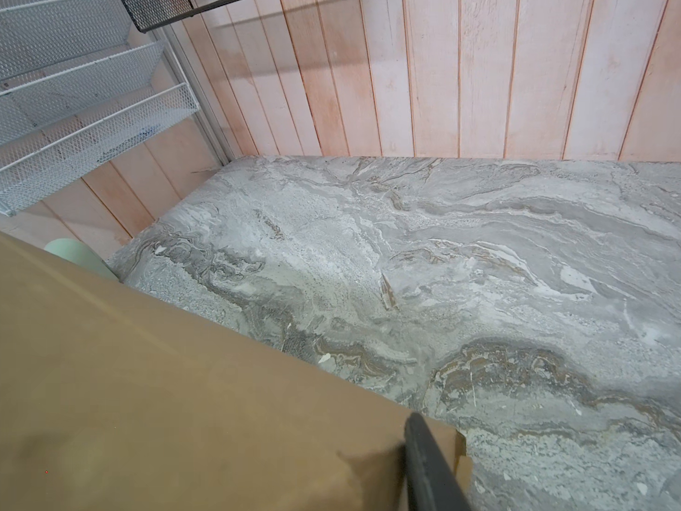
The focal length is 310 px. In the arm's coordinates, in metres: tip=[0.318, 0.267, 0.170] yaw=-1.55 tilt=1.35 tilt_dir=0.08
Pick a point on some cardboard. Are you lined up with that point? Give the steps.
Cardboard: at (294, 450)
Spot straight below the gripper: below the picture
Gap right in the picture ≈ -0.007 m
Gap up in the picture ≈ -0.013 m, after correcting for the viewing angle (in raw pixels, the point is above the landing spot)
Picture right, in the arm's axes = (cos(yaw), sin(yaw)) = (cos(-1.55), sin(-1.55)) = (0.021, -1.000)
Picture up, in the arm's axes = (-sin(yaw), cos(yaw)) = (1.000, 0.021)
Move = gap right × picture right + gap up × picture up = -0.007 × (0.021, -1.000) + (-0.013) × (1.000, 0.021) = (-0.013, 0.007) m
Target = tip + move = (0.318, 0.267) + (-0.013, 0.007) = (0.305, 0.274) m
Distance to move = √((-0.013)² + 0.007²) = 0.015 m
Lined up (within 0.02 m)? 0.015 < 0.02, so yes
